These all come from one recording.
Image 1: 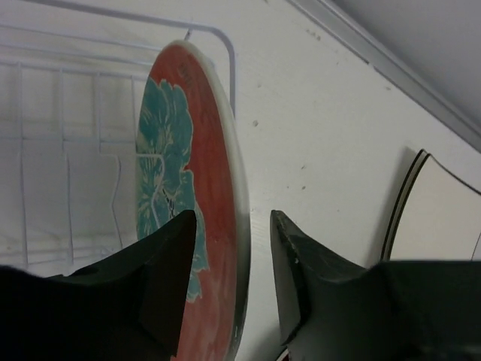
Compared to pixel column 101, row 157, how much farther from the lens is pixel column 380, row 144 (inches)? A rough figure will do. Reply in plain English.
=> The additional distance from the camera to pixel column 380, row 144, beyond pixel column 101, row 157, is 6 inches.
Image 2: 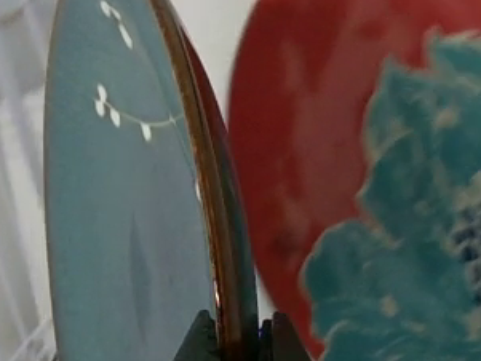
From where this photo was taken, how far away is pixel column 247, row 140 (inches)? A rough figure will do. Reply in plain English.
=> The depth at pixel column 247, row 140 is 13 inches.
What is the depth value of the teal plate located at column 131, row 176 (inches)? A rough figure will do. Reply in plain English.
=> The depth of the teal plate located at column 131, row 176 is 8 inches.
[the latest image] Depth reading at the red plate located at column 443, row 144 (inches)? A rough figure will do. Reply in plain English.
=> From the lens, the red plate located at column 443, row 144 is about 10 inches away.
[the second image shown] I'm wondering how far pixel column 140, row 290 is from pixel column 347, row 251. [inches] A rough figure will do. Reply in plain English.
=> The distance from pixel column 347, row 251 to pixel column 140, row 290 is 5 inches.
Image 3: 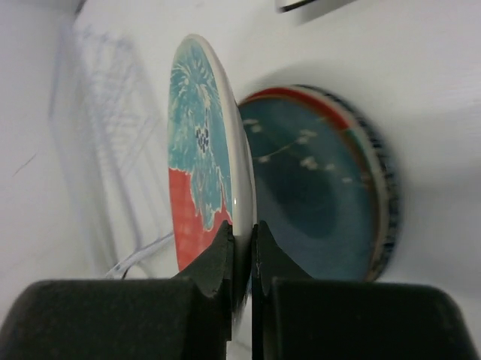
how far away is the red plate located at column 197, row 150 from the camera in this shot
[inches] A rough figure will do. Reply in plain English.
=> The camera is separated from the red plate located at column 197, row 150 by 10 inches.
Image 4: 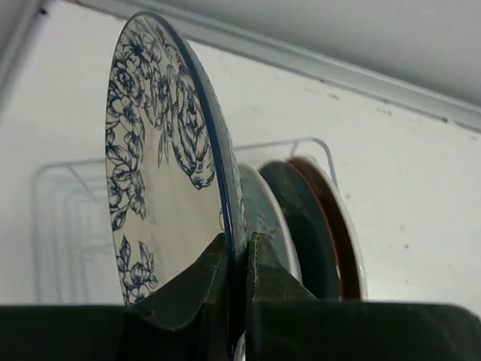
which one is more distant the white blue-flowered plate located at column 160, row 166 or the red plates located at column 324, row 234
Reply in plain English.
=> Of the white blue-flowered plate located at column 160, row 166 and the red plates located at column 324, row 234, the one sitting further away is the red plates.
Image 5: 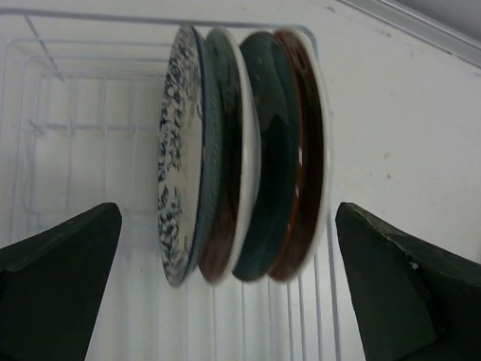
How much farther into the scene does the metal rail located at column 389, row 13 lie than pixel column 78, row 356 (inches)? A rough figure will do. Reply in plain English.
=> The metal rail located at column 389, row 13 is farther from the camera than pixel column 78, row 356 by 16 inches.
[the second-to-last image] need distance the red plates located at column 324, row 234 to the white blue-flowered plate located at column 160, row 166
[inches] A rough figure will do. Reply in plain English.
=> The red plates located at column 324, row 234 and the white blue-flowered plate located at column 160, row 166 are 5 inches apart.
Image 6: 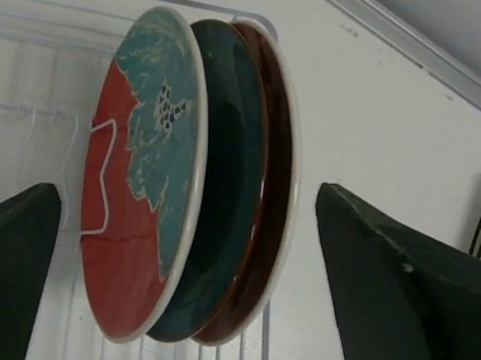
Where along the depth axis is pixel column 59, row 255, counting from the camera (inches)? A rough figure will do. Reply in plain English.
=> The range from the camera to pixel column 59, row 255 is 16 inches.
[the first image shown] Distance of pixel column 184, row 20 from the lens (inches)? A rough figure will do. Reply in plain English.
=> The depth of pixel column 184, row 20 is 12 inches.
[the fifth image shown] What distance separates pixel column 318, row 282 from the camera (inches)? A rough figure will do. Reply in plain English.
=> By my estimate, pixel column 318, row 282 is 17 inches from the camera.
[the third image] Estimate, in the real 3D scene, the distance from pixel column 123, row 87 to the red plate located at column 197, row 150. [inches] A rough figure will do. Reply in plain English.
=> The 3D distance between pixel column 123, row 87 and the red plate located at column 197, row 150 comes to 17 inches.
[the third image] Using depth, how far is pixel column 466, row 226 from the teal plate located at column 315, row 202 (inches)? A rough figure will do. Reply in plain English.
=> The Euclidean distance from pixel column 466, row 226 to the teal plate located at column 315, row 202 measures 4 inches.
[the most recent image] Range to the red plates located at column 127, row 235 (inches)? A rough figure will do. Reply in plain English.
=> The camera is separated from the red plates located at column 127, row 235 by 12 inches.
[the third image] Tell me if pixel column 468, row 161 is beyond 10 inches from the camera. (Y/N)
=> N
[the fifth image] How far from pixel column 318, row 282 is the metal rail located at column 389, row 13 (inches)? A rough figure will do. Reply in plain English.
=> The vector from the metal rail located at column 389, row 13 to pixel column 318, row 282 has a length of 15 inches.
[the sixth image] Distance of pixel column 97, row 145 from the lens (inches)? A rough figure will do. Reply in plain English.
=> Relative to the camera, pixel column 97, row 145 sits at a depth of 15 inches.
